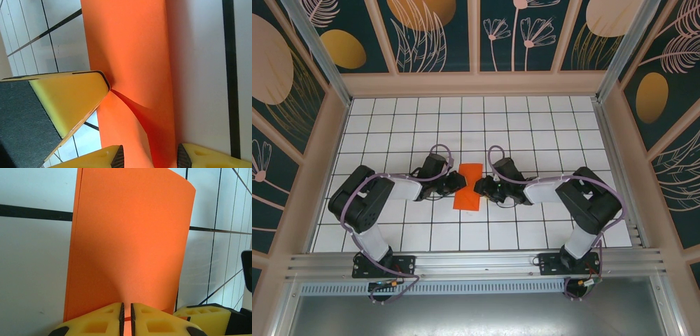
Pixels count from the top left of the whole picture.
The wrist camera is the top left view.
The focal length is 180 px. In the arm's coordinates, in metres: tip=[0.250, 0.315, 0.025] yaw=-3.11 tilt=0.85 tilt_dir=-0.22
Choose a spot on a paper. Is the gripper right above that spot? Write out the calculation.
Paper: pixel (129, 42)
Where the gripper would land: (167, 144)
Gap right in the picture ≈ -0.026 m
Gap up in the picture ≈ 0.054 m
Picture right, in the arm's axes = (cos(yaw), sin(yaw)) = (cos(-3.11), sin(-3.11)) = (-1.000, -0.032)
Picture up, in the arm's axes = (-sin(yaw), cos(yaw)) = (0.032, -1.000)
Move = gap right * picture right + gap up * picture up = -0.026 * (-1.000, -0.032) + 0.054 * (0.032, -1.000) = (0.028, -0.053) m
Goal = tip + move = (0.250, 0.315) + (0.028, -0.053) = (0.278, 0.262) m
Length of the move = sqrt(0.028^2 + (-0.053)^2) = 0.060 m
Lined up (within 0.02 m)? 0.060 >= 0.02, so no
